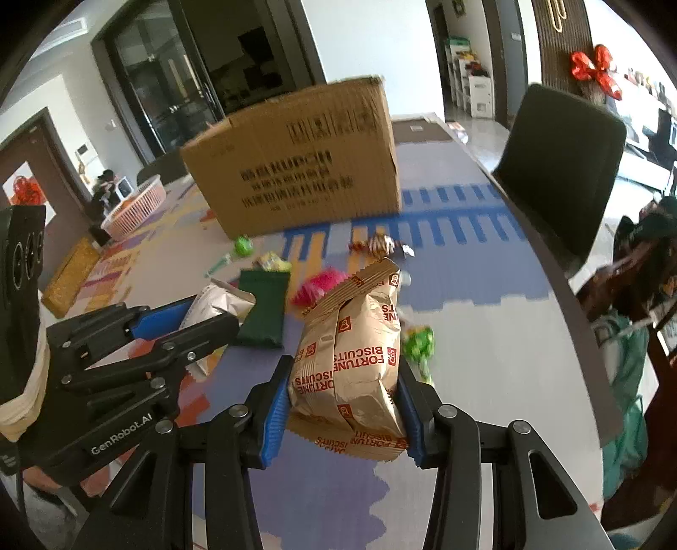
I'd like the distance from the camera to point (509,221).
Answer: 24.3 cm
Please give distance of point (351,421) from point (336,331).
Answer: 3.5 cm
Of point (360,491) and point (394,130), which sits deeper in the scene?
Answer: Point (394,130)
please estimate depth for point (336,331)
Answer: 10.1 cm
